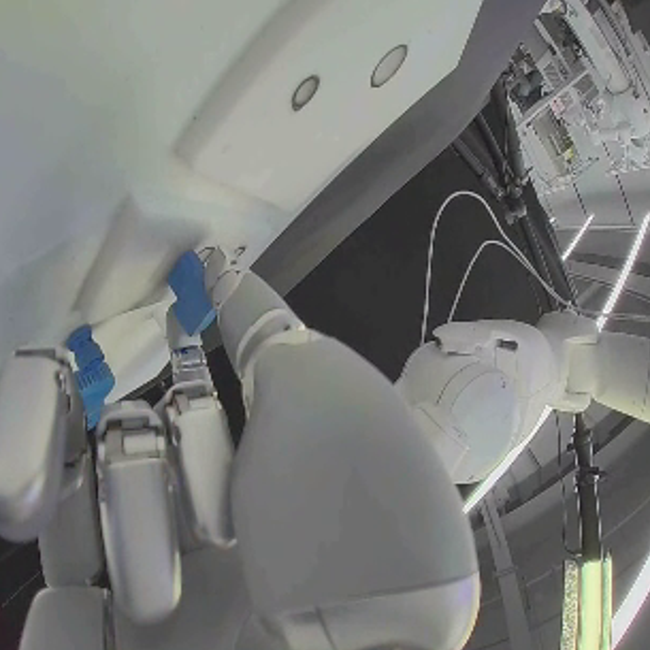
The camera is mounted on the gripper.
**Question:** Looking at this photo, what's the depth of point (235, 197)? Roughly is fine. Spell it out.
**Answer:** thirteen centimetres

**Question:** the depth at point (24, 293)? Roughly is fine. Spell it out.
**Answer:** six centimetres

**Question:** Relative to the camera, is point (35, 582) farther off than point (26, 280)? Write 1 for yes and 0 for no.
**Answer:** 1

